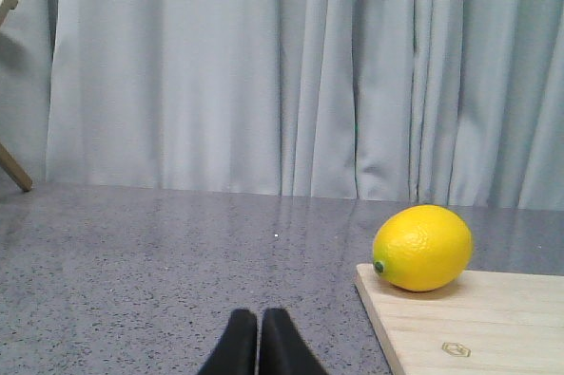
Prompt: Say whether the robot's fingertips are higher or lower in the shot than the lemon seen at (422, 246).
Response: Lower.

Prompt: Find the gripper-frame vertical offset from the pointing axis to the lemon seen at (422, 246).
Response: Down: 3.0 in.

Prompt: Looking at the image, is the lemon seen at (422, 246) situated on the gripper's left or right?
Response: Right.

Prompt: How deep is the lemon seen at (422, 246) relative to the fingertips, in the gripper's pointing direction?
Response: 8.6 in.

